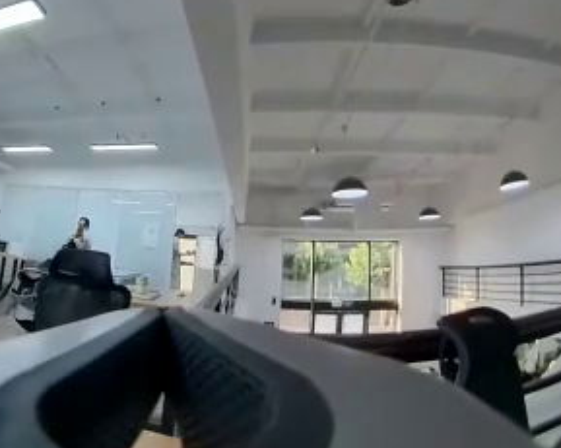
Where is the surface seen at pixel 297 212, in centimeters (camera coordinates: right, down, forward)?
(40.5, -26.2, 702.3)

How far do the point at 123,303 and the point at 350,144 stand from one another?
524.9 cm

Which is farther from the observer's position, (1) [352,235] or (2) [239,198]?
(1) [352,235]

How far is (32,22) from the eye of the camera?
6.277 feet

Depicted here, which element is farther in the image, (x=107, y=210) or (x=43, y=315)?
(x=107, y=210)

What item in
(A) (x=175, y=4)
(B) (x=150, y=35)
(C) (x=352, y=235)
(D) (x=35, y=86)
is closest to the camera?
(A) (x=175, y=4)

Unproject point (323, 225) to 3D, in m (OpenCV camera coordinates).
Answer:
(0.968, 0.050, 7.029)

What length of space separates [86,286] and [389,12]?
148.33 inches

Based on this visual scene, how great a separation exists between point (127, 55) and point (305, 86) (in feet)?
8.175

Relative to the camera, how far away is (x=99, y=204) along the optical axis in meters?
4.782

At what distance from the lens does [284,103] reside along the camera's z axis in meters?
4.332

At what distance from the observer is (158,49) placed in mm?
2914

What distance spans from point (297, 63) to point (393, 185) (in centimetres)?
459.9

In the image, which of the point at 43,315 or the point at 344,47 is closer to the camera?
the point at 43,315

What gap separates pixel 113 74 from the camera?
3187 mm

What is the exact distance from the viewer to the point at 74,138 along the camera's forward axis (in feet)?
15.115

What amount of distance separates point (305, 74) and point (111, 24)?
2561mm

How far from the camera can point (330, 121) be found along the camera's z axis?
484.9 centimetres

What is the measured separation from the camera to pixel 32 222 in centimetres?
429.3

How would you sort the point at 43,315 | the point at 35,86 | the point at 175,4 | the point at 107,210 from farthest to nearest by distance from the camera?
the point at 107,210
the point at 35,86
the point at 175,4
the point at 43,315

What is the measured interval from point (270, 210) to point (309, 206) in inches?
35.53

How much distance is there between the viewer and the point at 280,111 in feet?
14.463

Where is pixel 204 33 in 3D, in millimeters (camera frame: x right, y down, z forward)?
(-277, -821, 1074)
